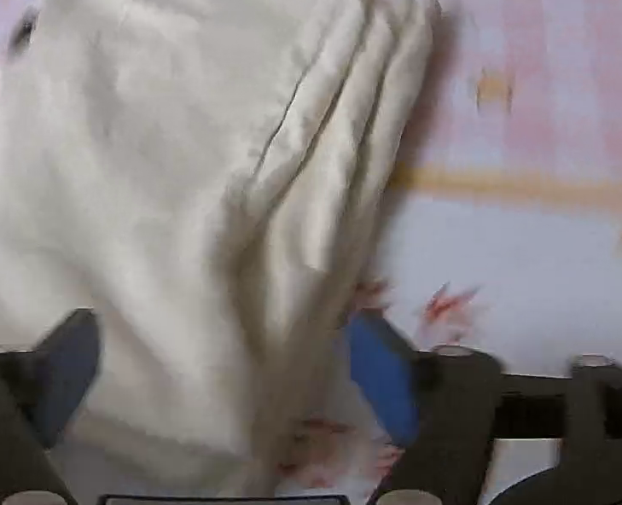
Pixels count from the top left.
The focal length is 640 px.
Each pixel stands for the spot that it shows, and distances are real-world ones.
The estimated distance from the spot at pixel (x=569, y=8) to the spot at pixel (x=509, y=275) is twenty centimetres.
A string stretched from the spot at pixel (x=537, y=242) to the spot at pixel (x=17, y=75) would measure thirty centimetres.
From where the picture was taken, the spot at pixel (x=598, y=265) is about twenty-four centimetres away.
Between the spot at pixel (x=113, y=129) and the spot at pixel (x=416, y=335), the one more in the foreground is the spot at pixel (x=416, y=335).
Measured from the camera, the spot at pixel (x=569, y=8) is thirty-four centimetres away.
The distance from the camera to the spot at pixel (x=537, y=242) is twenty-five centimetres.
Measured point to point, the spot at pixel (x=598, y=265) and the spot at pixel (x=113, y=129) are twenty-three centimetres apart.
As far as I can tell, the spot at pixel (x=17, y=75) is thirty-five centimetres from the camera.
